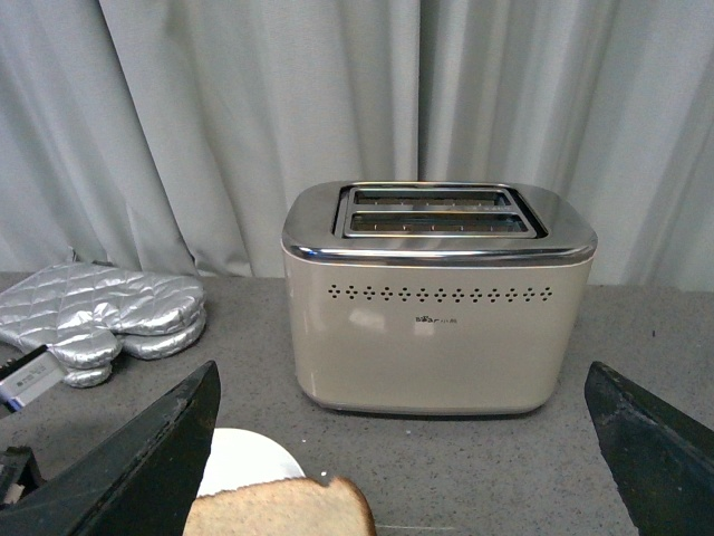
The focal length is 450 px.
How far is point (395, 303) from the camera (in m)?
0.340
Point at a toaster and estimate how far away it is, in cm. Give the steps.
Pixel: (435, 293)
Endpoints: (289, 298), (580, 298)
Size in pixels = 580 − 289 = 291 px
Actual size ≈ 23.1 cm
Distance = focal length × actual size ÷ size in pixels = 450 × 23.1 ÷ 291 = 35.7 cm
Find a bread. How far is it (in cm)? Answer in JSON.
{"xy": [296, 507], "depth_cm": 31.1}
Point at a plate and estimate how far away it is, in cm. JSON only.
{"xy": [243, 458], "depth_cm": 36.8}
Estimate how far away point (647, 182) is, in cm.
53.4
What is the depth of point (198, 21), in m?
0.474
